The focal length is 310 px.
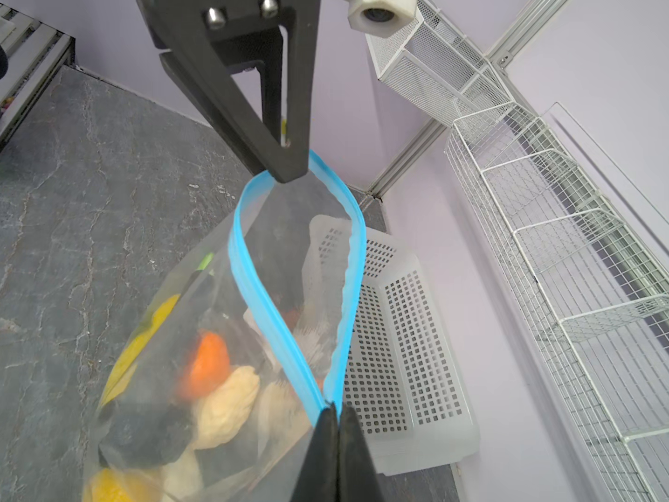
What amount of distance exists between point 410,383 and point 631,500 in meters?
0.304

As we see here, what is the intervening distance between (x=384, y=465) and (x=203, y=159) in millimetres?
547

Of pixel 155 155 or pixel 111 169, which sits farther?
pixel 155 155

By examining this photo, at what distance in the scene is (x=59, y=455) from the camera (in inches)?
11.69

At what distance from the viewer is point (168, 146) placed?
0.560 metres

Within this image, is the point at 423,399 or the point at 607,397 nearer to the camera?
the point at 607,397

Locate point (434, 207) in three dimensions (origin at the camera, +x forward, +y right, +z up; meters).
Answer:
(0.756, 0.242, 0.098)

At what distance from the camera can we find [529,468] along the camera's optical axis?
0.488 metres

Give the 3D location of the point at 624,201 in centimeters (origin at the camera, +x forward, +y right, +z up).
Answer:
(43.9, 40.8, 6.5)

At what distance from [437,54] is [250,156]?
0.606 m

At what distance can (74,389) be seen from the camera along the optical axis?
0.326m

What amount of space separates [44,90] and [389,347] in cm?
70.6

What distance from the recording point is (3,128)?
41.6 cm

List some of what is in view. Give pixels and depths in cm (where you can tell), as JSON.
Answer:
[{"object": "white perforated basket", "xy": [406, 365], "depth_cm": 57.9}, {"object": "food", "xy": [207, 365]}, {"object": "blue zipper", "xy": [256, 287]}]

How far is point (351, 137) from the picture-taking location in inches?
31.14

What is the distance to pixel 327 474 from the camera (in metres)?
0.068

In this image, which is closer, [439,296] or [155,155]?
[155,155]

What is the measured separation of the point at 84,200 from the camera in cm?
42.8
